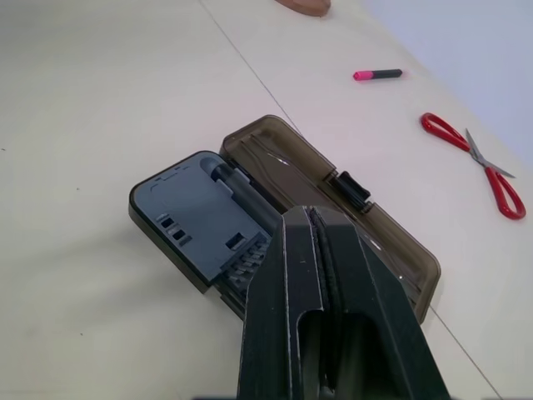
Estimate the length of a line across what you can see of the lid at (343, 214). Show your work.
True size ≈ 20.7 cm
Endpoints: (240, 129), (434, 290)
Size in the image = √((434 − 240)² + (290 − 129)²) = 252 px
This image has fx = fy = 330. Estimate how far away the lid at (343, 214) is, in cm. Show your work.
Depth = focal length × true size / size in the image = 330 × 20.7 / 252 = 27.1 cm
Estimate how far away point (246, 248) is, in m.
0.210
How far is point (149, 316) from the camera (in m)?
0.179
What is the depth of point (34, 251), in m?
0.176
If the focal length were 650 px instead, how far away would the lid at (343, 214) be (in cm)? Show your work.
Depth = focal length × true size / size in the image = 650 × 20.7 / 252 = 53.4 cm
